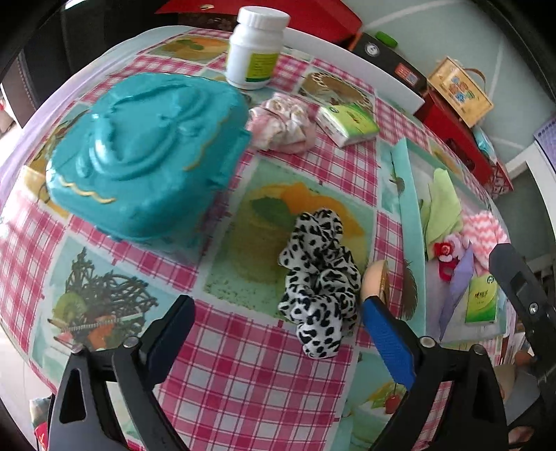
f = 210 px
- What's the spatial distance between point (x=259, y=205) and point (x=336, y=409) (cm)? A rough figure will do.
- Approximately 16 cm.
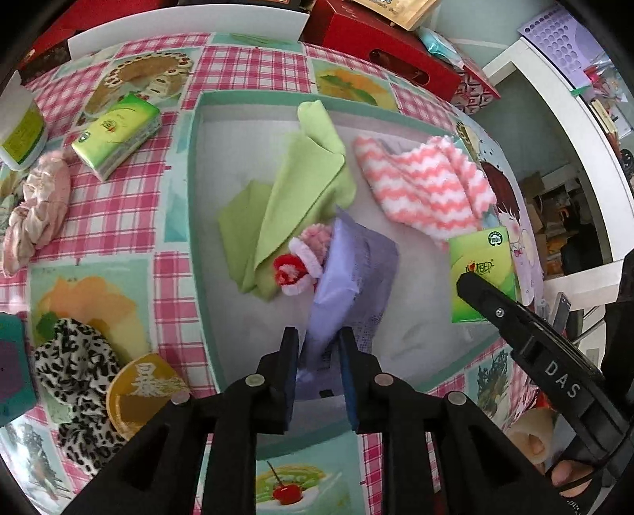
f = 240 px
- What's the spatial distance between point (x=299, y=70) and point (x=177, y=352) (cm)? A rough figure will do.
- Approximately 28 cm.
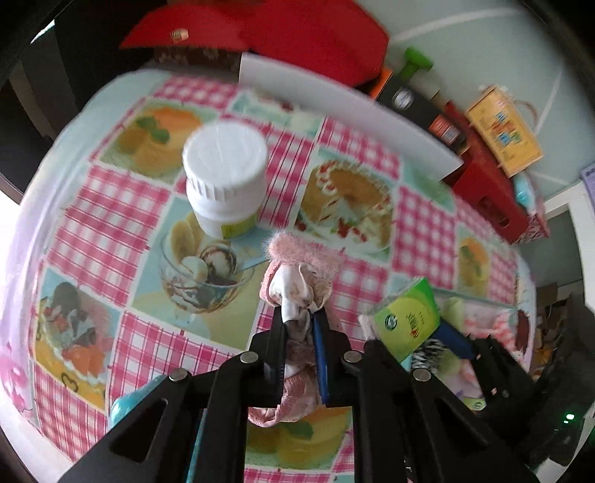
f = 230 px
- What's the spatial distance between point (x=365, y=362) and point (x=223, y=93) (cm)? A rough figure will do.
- Approximately 31 cm.
